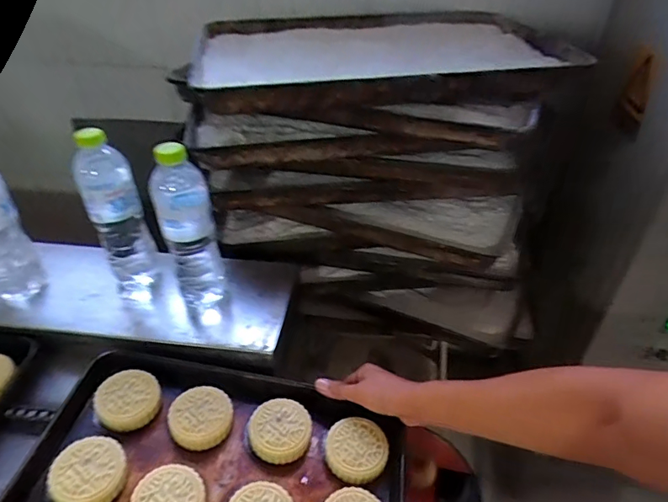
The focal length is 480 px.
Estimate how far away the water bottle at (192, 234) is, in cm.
60.8
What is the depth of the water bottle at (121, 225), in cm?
63.6
